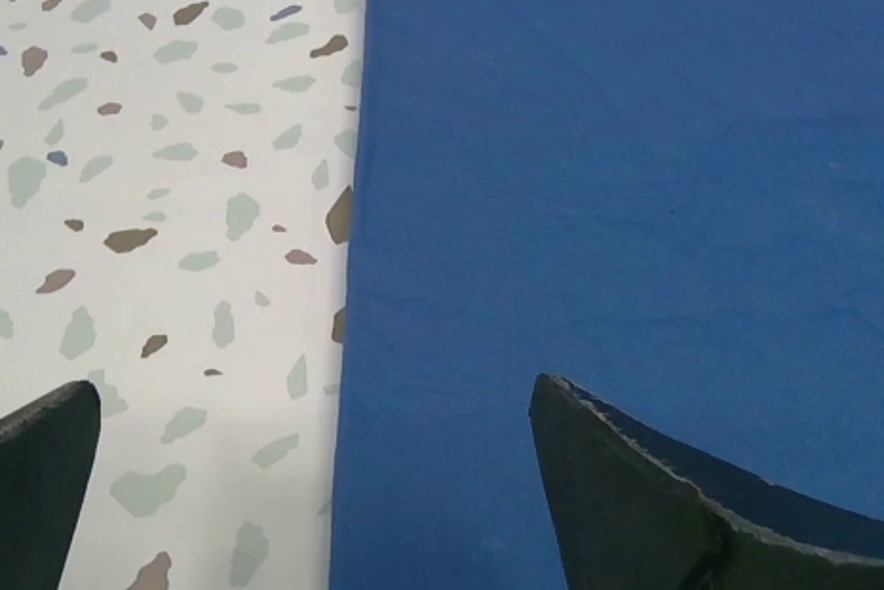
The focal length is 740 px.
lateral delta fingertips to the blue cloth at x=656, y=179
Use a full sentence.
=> The side offset from the fingertips to the blue cloth at x=656, y=179 works out to 11.6 centimeters right.
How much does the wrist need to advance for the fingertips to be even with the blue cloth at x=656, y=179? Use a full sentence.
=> The forward distance from the fingertips along the gripper's pointing direction to the blue cloth at x=656, y=179 is 12.1 centimeters.
